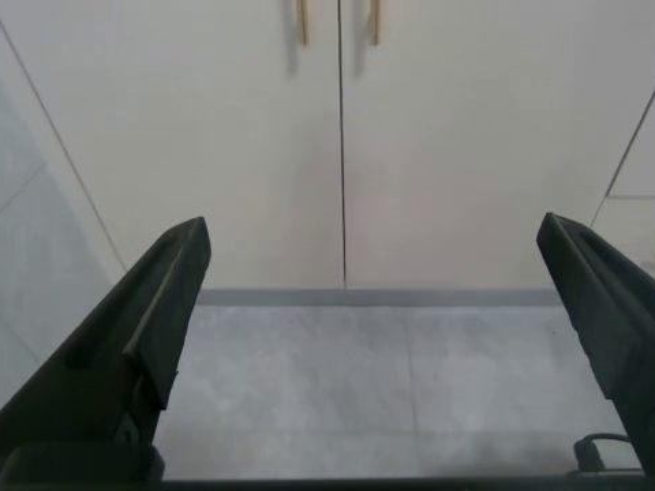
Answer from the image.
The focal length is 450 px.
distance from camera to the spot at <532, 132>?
61.1 cm
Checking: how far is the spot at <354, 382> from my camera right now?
80.3 cm
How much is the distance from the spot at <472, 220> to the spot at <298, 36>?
38.9 cm
